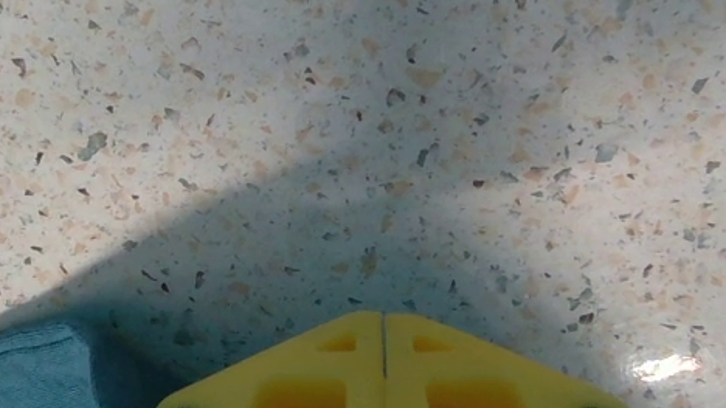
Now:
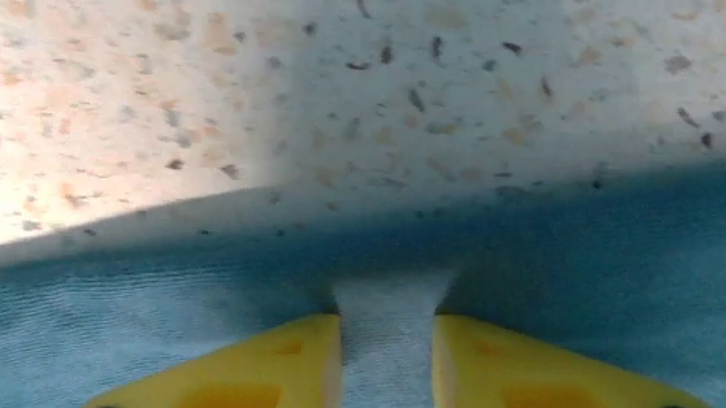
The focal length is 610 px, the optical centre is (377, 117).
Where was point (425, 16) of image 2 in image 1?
out of view
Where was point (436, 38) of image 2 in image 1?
out of view
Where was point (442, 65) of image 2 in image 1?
[1, 265]
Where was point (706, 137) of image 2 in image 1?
[163, 286]
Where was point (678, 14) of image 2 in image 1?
[117, 217]
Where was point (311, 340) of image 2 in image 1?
on the gripper
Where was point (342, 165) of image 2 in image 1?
out of view
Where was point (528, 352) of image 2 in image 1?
on the gripper
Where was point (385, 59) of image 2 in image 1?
out of view
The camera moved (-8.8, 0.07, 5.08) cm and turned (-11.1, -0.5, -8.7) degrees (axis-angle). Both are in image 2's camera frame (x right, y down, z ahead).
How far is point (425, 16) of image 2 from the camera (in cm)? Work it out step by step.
Same point in image 1: out of view, so can't triangulate
Estimated depth ≈ 7.7 cm
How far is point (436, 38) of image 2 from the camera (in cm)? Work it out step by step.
Same point in image 1: out of view, so can't triangulate
Estimated depth ≈ 7.7 cm
